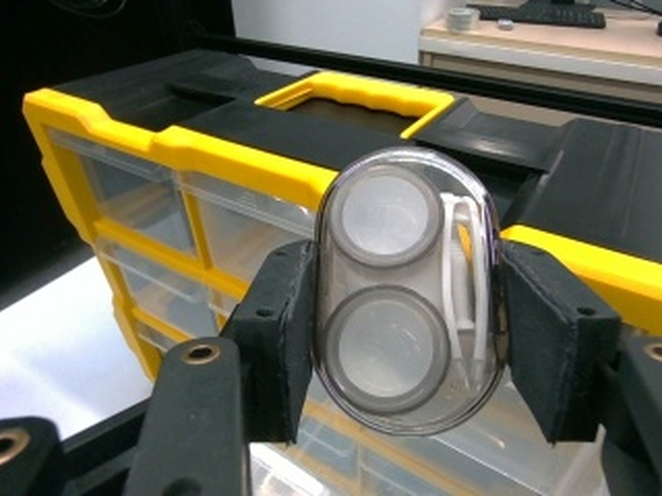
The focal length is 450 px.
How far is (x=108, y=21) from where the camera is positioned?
138.5 cm

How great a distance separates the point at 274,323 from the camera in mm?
72

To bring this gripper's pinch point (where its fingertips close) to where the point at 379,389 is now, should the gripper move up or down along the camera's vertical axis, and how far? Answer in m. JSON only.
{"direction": "down", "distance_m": 0.023}

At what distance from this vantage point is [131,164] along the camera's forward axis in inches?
10.79

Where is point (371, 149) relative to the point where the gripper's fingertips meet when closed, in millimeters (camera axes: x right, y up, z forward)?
(2, 55, 111)

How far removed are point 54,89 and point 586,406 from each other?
0.35 m

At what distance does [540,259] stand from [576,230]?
0.283ft

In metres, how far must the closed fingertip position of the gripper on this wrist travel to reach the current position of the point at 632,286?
0.09

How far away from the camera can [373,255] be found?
98 mm

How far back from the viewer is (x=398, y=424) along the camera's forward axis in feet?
0.30

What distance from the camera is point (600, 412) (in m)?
0.07

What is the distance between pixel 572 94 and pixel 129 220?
915mm

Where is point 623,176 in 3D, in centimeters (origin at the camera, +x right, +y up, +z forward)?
(13.3, 3.2, 19.3)

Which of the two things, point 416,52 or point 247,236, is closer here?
point 247,236

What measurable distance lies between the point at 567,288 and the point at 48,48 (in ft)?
5.14

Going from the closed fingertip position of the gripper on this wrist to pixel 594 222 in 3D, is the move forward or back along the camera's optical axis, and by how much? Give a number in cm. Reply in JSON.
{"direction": "forward", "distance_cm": 5.3}

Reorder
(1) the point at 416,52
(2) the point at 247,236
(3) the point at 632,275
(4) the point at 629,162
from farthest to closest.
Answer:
(1) the point at 416,52, (2) the point at 247,236, (4) the point at 629,162, (3) the point at 632,275

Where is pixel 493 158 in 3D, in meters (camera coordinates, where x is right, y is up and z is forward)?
(0.078, 0.043, 0.211)

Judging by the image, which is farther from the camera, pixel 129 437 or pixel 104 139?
pixel 104 139

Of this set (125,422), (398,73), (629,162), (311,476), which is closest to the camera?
(125,422)

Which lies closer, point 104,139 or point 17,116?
point 104,139

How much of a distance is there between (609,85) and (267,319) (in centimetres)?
129.6

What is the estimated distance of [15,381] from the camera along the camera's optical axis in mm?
513

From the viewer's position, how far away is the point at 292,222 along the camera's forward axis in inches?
8.63

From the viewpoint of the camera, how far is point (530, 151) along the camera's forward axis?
0.22 metres

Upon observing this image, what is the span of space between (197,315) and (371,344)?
289 mm

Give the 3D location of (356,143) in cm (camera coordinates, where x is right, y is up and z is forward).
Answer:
(1.4, 5.3, 22.9)
